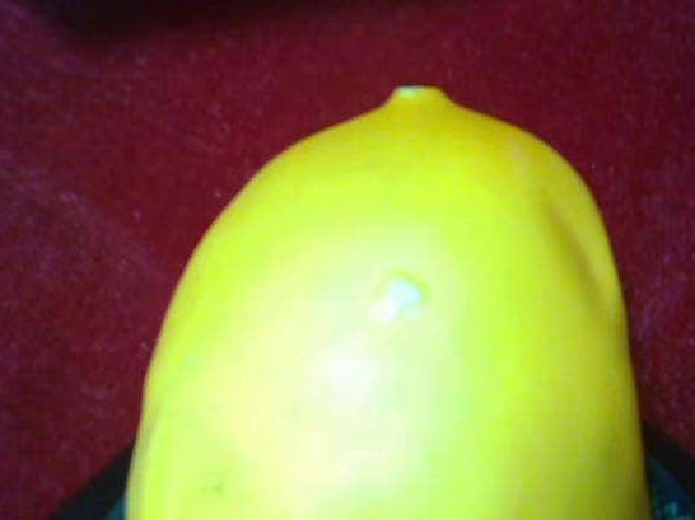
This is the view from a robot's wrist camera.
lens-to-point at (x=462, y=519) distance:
6.9 centimetres
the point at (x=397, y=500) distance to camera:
6.9 centimetres
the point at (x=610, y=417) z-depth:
7.9 centimetres
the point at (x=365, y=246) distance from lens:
7.7 centimetres
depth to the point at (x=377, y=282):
7.5 centimetres
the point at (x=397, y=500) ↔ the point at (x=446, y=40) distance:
7.9 centimetres
